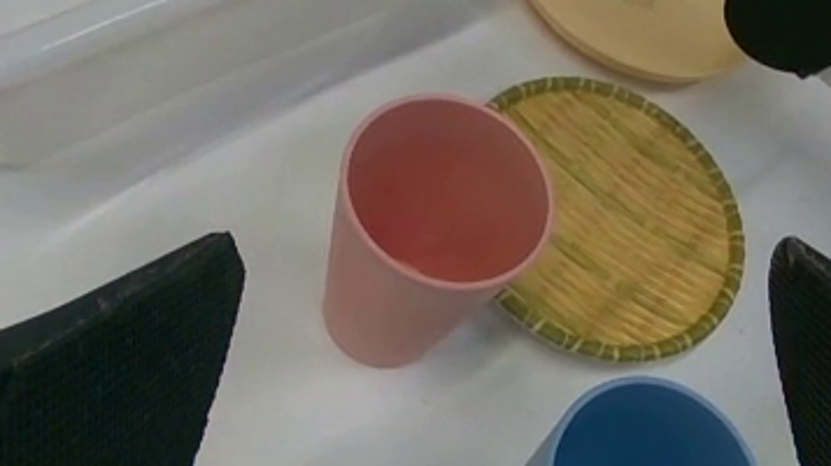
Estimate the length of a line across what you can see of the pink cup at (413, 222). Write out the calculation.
True size ≈ 11.6 cm
Opposite edges: (324, 301), (518, 130)
Size in the image = sqrt((518 - 324)^2 + (301 - 130)^2) = 259 px
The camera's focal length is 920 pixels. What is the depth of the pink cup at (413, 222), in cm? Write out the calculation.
Distance from the camera = focal length * true size / size in the image = 920 * 11.6 / 259 = 41.2 cm
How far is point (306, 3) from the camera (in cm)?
46.5
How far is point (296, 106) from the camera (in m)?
0.50
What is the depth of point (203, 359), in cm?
13.3
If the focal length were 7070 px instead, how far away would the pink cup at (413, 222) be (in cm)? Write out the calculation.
Distance from the camera = focal length * true size / size in the image = 7070 * 11.6 / 259 = 316.6 cm
